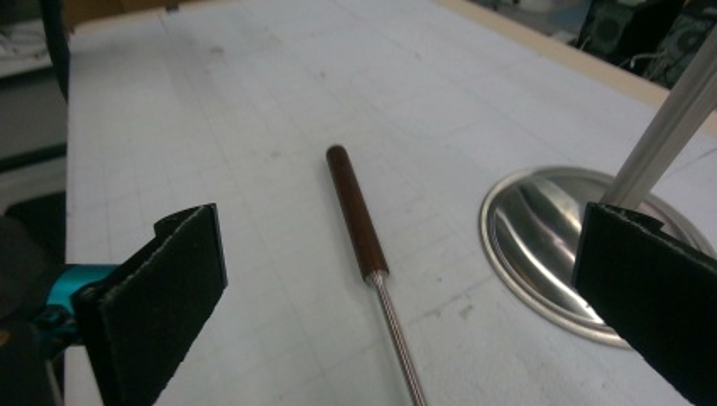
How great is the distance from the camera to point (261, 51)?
46.4 centimetres

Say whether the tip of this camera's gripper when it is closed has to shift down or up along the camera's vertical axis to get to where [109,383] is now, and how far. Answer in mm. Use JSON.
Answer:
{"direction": "down", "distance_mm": 21}

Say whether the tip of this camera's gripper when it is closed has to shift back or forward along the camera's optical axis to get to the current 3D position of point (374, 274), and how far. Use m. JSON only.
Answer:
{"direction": "forward", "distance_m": 0.107}

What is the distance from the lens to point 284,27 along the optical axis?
0.52 metres

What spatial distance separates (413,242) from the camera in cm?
25.0

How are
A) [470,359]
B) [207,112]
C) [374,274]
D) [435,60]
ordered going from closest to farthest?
[470,359] → [374,274] → [207,112] → [435,60]

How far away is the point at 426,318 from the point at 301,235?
0.10m

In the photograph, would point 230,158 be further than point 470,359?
Yes

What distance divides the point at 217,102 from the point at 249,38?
0.16 m

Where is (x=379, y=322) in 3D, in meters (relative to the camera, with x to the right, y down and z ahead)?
(0.012, 0.069, 0.212)

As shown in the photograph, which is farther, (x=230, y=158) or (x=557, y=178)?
(x=230, y=158)

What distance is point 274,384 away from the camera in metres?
0.19

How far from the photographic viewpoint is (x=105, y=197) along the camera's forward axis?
0.29 metres

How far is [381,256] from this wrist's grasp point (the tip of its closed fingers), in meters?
0.12

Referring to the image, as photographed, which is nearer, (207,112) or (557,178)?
(557,178)

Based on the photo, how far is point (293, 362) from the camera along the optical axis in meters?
0.20

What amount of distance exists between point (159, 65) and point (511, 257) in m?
0.45

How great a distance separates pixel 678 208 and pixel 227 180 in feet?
1.12

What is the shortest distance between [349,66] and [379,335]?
0.32 m

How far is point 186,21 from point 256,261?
0.47 metres

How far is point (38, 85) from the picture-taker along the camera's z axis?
1.81 metres

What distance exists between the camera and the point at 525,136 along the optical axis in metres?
0.33

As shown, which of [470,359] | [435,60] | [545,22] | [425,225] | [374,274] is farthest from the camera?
[545,22]

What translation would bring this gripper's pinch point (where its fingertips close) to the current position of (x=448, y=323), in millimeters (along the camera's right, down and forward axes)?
(43, 63, 97)

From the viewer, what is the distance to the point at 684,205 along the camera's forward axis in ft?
0.87

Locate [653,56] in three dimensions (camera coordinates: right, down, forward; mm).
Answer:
(1181, -583, 1459)

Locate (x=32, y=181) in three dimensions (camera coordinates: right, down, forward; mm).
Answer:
(-1128, -71, 1265)
